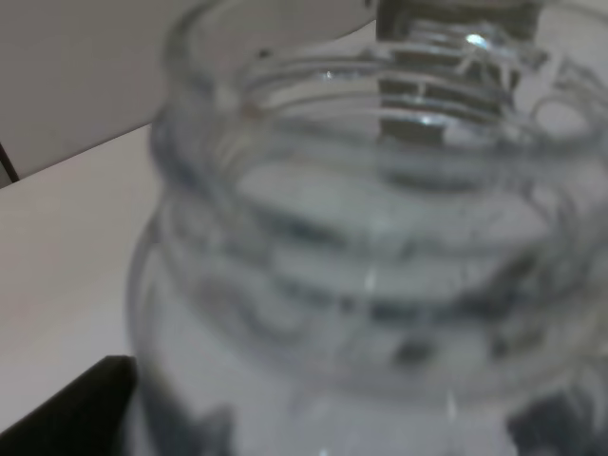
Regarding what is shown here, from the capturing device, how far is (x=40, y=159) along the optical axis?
0.281 metres
